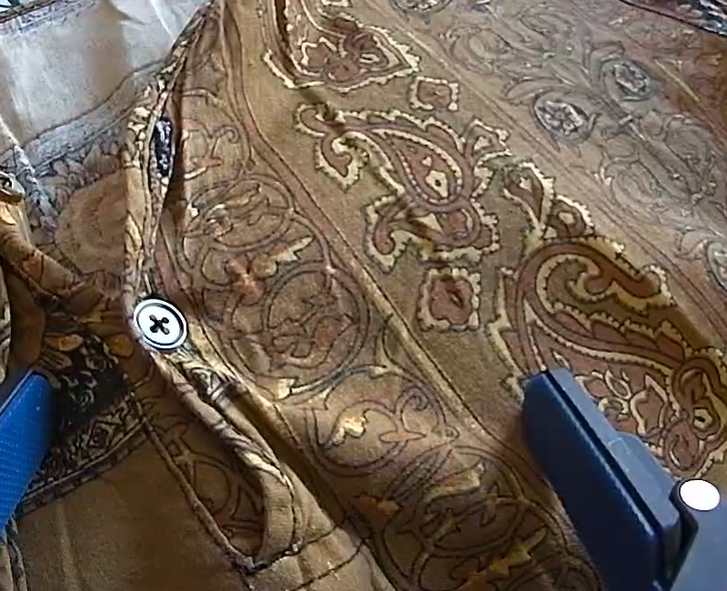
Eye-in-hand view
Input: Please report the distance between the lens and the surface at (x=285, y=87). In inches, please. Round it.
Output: 6
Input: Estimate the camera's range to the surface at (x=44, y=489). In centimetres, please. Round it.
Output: 10
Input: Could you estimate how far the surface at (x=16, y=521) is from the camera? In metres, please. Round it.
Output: 0.09
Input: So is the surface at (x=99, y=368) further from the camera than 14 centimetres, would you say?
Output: no
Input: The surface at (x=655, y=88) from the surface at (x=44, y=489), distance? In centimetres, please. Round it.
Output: 23
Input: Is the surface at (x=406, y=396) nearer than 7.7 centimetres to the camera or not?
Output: no
